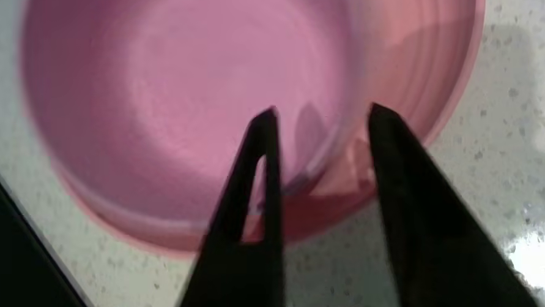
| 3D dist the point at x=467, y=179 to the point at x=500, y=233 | 23 mm |
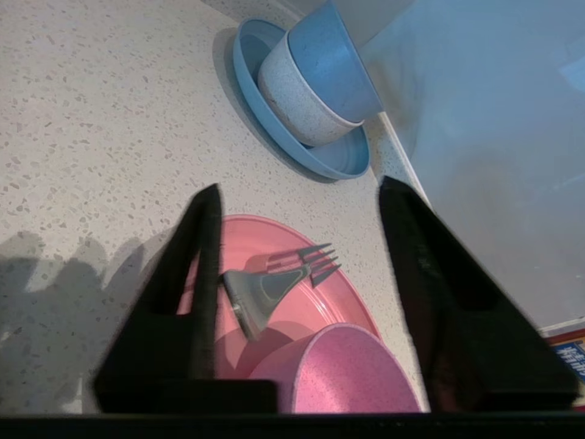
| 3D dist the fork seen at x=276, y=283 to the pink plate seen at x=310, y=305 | 36 mm |
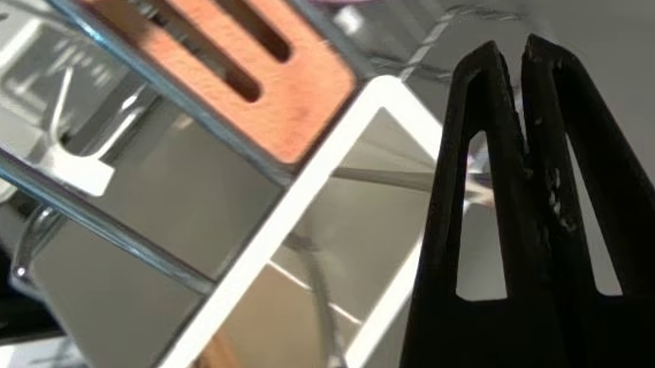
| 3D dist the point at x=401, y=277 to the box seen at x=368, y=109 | 76 mm |
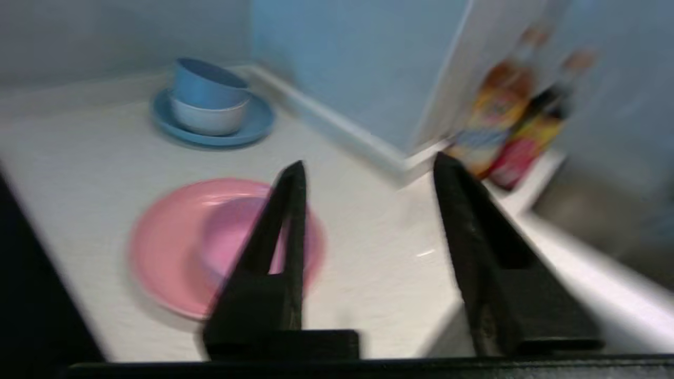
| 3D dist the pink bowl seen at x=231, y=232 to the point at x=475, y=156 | 467 mm |
